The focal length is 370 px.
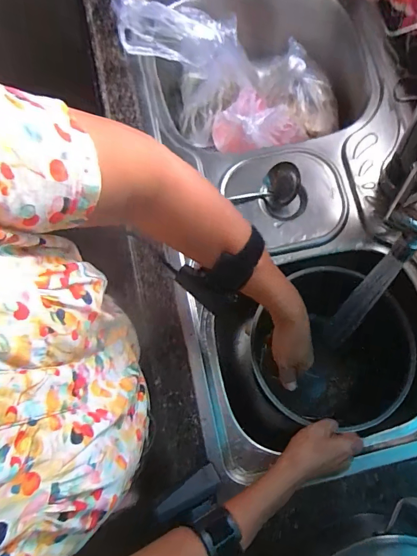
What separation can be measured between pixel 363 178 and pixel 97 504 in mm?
552

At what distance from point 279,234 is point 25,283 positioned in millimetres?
382

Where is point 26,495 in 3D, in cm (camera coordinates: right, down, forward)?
(-11.1, 14.0, 24.2)

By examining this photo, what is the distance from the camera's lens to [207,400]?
494mm

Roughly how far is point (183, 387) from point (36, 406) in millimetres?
251

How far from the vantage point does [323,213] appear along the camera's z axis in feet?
1.905

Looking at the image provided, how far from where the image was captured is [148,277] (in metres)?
0.565

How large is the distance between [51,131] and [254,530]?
0.383 m

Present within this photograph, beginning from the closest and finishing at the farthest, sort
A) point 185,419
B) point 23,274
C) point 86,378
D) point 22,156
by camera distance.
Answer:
point 22,156 → point 23,274 → point 86,378 → point 185,419

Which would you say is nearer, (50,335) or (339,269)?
(50,335)

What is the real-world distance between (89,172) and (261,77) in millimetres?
705

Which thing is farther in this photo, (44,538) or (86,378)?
(86,378)

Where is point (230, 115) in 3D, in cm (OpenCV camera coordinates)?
(5.3, -27.3, 71.3)

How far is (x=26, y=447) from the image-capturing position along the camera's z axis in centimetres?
25.1

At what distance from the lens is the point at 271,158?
614 mm

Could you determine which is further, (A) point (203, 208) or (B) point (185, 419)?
(B) point (185, 419)

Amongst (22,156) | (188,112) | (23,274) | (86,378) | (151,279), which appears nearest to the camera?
(22,156)

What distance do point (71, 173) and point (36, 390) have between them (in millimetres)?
145

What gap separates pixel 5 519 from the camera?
0.744 feet

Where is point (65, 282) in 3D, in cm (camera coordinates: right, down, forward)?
(-10.0, 0.8, 30.8)

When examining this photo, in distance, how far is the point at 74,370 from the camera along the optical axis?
12.67 inches

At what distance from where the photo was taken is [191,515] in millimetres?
350

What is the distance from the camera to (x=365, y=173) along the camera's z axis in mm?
583
